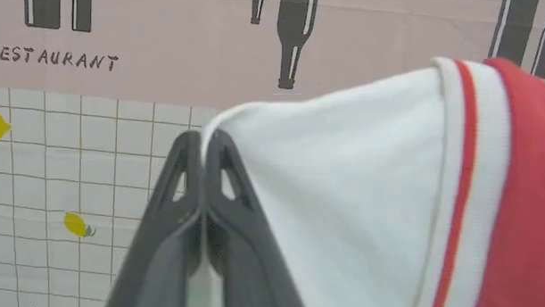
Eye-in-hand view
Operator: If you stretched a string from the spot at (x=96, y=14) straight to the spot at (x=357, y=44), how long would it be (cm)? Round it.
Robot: 34 centimetres.
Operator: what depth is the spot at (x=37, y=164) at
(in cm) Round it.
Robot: 58 centimetres.
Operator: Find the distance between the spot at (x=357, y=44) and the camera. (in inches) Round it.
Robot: 23 inches.
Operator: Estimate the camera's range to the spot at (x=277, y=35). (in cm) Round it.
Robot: 56 centimetres.
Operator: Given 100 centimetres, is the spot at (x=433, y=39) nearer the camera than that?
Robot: Yes.
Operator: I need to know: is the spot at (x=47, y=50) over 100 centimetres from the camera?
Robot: No.
